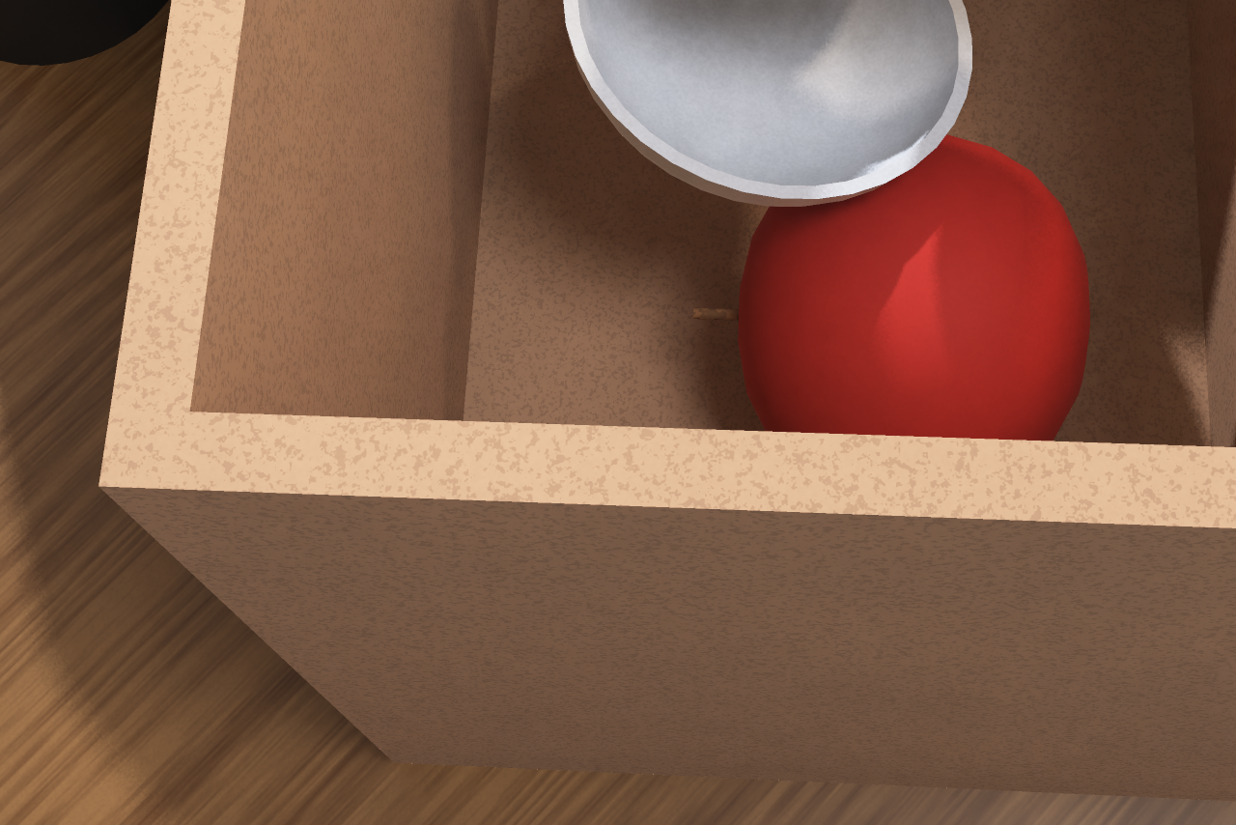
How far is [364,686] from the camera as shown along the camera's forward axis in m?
0.34

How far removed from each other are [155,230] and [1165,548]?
13.2cm

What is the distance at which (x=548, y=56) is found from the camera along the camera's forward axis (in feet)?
1.60

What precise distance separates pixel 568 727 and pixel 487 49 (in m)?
0.19

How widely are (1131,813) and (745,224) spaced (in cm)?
16.9

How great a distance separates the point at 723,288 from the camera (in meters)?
0.47

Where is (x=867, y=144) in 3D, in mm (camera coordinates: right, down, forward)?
(53, -57, 394)

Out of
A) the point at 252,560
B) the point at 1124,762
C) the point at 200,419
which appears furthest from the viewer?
the point at 1124,762

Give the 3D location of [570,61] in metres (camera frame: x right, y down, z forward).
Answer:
(-0.013, -0.092, 0.488)

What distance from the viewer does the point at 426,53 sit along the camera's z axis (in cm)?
38.7

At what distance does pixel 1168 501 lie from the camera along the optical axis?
0.716ft

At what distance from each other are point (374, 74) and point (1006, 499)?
0.530ft

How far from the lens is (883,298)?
0.38 metres

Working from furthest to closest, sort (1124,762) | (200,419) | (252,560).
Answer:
(1124,762), (252,560), (200,419)

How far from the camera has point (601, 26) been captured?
39.0 cm

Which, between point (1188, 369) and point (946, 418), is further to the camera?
point (1188, 369)

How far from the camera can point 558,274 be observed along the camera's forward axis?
0.47m

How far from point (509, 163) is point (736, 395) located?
0.09m

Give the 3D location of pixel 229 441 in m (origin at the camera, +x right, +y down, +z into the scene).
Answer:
(-0.047, 0.004, 0.226)

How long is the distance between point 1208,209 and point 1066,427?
6.5 cm

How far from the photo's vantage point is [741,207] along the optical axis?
0.47 meters

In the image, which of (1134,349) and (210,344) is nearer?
(210,344)
